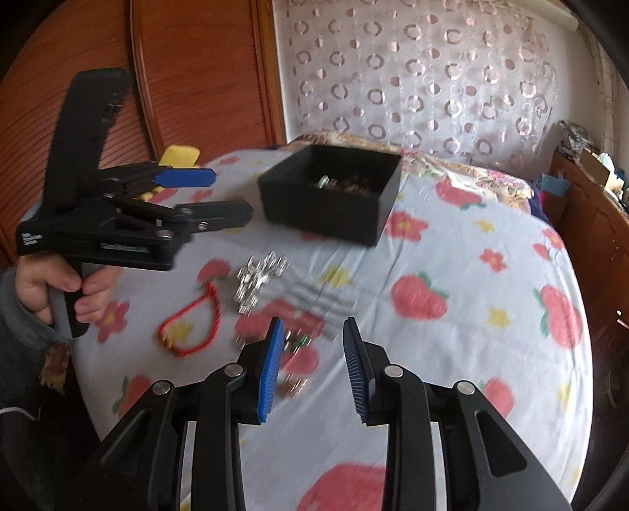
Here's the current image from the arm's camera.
(1) Depth-wise, how much farther is the spot at (275, 261) than the spot at (346, 295)?
Solution: About 3.0 centimetres.
(2) Please determine how far apart the spot at (346, 295) and the spot at (482, 363) are.
Solution: Roughly 12.0 centimetres.
(3) What's the depth to the spot at (428, 357)?
Solution: Estimated at 14.4 centimetres.
(4) Say the depth of the spot at (133, 294).
Solution: About 20.4 centimetres from the camera.
(5) What's the distance to the spot at (482, 363) from the camera position?
Solution: 13.2 centimetres, roughly.
(6) What's the distance from my viewpoint to the spot at (409, 335)?
Solution: 15.9 centimetres or so.
